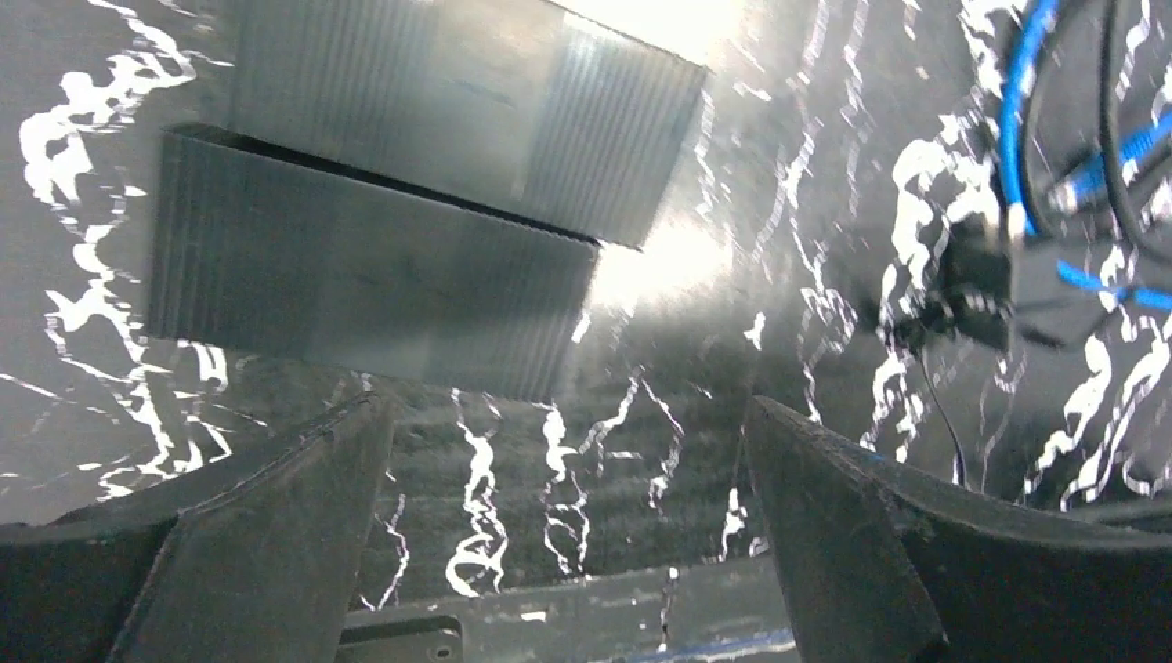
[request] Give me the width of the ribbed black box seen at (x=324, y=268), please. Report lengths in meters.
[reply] 0.065 meters.
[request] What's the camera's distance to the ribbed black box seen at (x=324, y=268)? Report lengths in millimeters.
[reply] 192 millimeters.
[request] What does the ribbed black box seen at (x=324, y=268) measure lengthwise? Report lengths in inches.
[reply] 5.3 inches.
